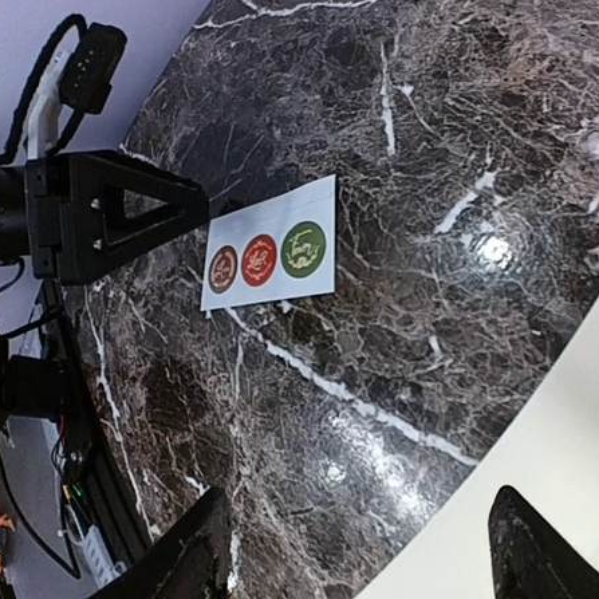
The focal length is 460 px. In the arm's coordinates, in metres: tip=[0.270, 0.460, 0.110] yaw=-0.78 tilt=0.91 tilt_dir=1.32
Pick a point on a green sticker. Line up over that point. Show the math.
Green sticker: at (304, 247)
Going straight down, the gripper lands at: (490, 466)
Offset right in the picture ≈ -0.098 m
Offset up in the picture ≈ 0.114 m
Picture right, in the arm's axes = (cos(yaw), sin(yaw)) = (cos(-0.78), sin(-0.78)) = (0.711, -0.703)
Picture up, in the arm's axes = (-sin(yaw), cos(yaw)) = (0.703, 0.711)
Move = offset right · picture right + offset up · picture up = -0.098 · (0.711, -0.703) + 0.114 · (0.703, 0.711) = (0.010, 0.150) m
Goal = tip + move = (0.270, 0.460) + (0.010, 0.150) = (0.280, 0.610) m
Distance to move = √(0.010² + 0.150²) = 0.150 m
Lined up before moving (within 0.02 m)? 0.150 ≥ 0.02, so no
